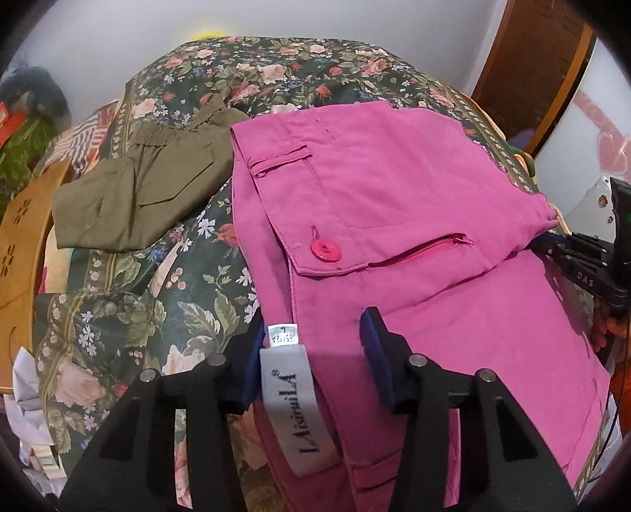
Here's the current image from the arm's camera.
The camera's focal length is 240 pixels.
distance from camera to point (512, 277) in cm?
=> 16.1 centimeters
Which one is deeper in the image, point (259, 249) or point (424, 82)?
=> point (424, 82)
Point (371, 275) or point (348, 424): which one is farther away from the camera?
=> point (371, 275)
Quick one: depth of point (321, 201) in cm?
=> 15.3 centimeters
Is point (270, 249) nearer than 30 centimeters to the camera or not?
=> yes
